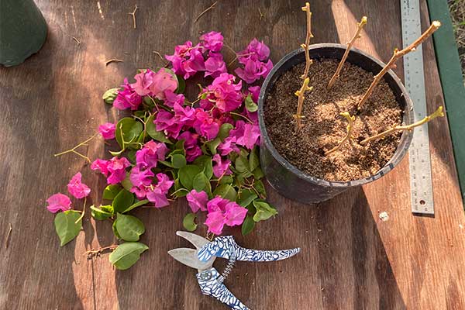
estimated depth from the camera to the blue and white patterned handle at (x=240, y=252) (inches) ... 36.4
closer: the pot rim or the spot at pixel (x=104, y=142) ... pot rim
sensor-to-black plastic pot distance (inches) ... 33.8
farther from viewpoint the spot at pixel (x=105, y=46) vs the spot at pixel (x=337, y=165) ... spot at pixel (x=105, y=46)
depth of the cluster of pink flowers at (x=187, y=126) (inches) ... 38.1
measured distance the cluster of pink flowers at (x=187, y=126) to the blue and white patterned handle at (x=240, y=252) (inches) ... 8.2
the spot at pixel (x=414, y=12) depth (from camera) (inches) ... 43.0
